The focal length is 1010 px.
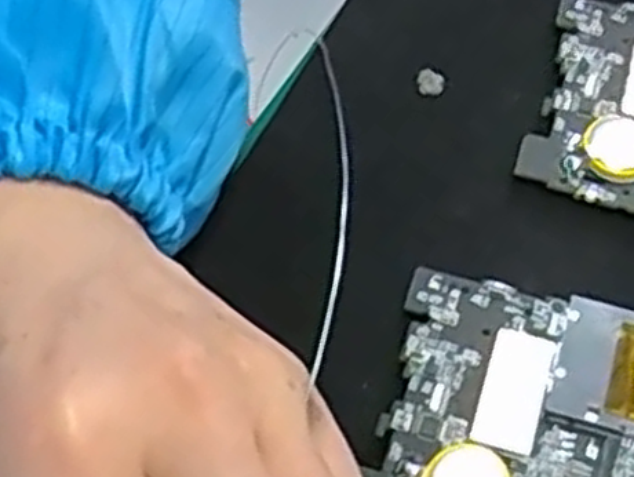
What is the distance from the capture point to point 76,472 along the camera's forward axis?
165 millimetres

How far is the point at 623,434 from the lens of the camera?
229 millimetres

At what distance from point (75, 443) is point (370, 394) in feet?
0.310

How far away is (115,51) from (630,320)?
5.39 inches

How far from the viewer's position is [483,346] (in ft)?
0.808

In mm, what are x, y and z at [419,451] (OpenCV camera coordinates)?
(24, 49, 233)

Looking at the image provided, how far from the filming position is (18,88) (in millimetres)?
230

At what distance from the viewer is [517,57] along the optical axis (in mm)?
301

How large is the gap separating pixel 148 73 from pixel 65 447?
0.105 m

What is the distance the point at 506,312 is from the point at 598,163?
0.165 ft

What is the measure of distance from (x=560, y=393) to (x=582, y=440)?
12 mm

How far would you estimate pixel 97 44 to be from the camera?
0.772 ft

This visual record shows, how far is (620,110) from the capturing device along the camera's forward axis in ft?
0.904

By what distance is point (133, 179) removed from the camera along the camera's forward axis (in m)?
0.237

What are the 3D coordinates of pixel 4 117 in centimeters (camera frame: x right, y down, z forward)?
(-6.7, -2.6, 22.8)

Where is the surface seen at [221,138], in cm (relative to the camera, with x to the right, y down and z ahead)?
(-2.4, -2.5, 26.1)

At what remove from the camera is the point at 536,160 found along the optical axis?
27.1 centimetres

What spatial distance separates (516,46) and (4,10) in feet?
0.486
